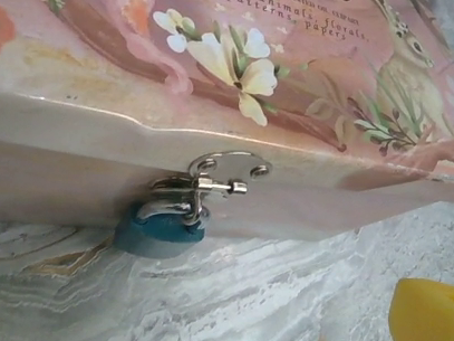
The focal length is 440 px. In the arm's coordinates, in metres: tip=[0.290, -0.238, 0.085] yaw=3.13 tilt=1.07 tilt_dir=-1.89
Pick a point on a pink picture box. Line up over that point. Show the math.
Pink picture box: at (47, 37)
Spot straight below the gripper: (83, 339)
Offset right in the picture ≈ -0.040 m
Offset up in the picture ≈ 0.043 m
Picture right, in the arm's axes = (cos(yaw), sin(yaw)) = (cos(3.13), sin(3.13)) = (-1.000, 0.012)
Picture up, in the arm's axes = (-sin(yaw), cos(yaw)) = (-0.012, -1.000)
Move = offset right × picture right + offset up × picture up = -0.040 × (-1.000, 0.012) + 0.043 × (-0.012, -1.000) = (0.039, -0.043) m
Goal = tip + move = (0.290, -0.238) + (0.039, -0.043) = (0.329, -0.281) m
Distance to move = √(0.039² + (-0.043)²) = 0.058 m
Already lined up (within 0.02 m)? 0.058 ≥ 0.02, so no
